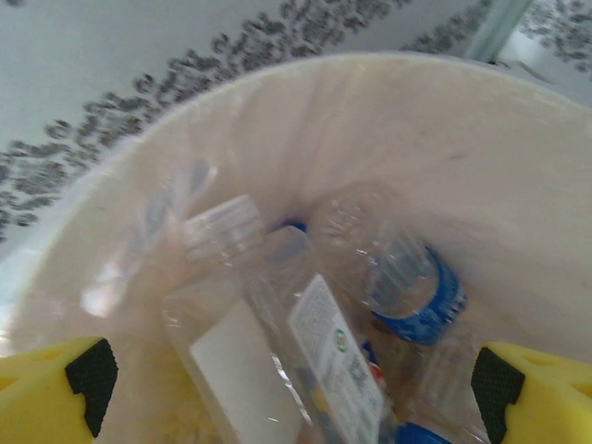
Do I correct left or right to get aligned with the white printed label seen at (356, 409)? right
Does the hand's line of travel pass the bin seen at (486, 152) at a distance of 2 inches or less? no
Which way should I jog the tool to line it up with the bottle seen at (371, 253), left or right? right
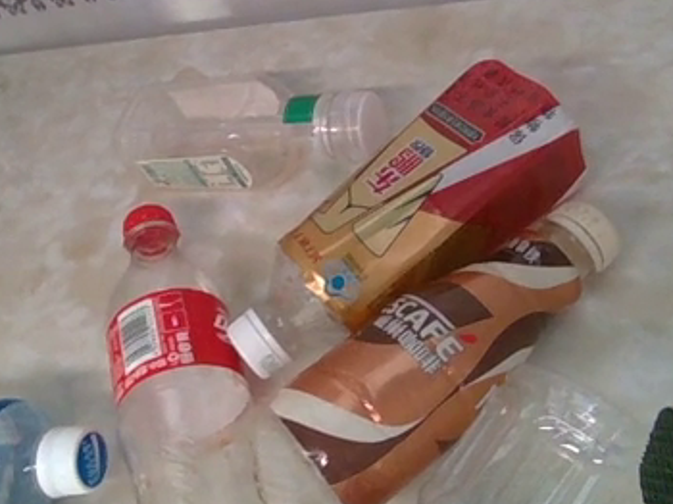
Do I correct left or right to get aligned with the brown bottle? right
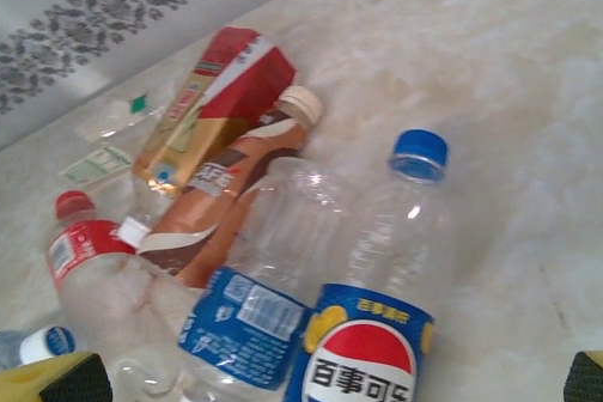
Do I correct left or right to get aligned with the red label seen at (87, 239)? left
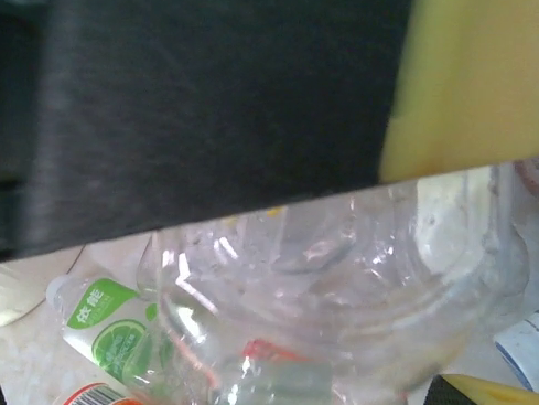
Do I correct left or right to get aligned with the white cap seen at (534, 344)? right
